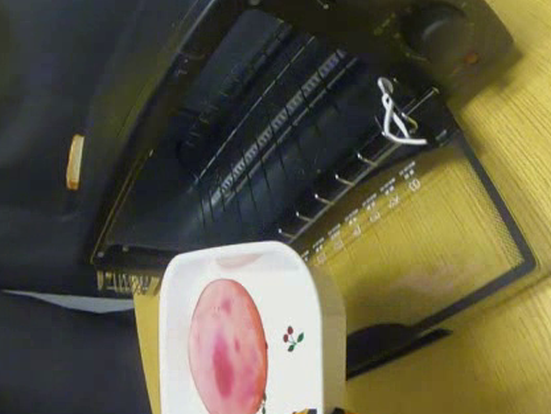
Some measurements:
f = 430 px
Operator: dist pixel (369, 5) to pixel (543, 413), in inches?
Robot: I'd say 10.4in.
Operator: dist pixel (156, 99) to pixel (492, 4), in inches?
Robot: I'd say 10.4in.
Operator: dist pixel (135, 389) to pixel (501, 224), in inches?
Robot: I'd say 33.0in.
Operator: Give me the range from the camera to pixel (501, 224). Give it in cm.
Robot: The camera is 23.4cm from pixel (501, 224).
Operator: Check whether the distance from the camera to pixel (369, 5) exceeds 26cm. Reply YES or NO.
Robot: NO.
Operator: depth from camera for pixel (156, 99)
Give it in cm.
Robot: Roughly 21.6cm.
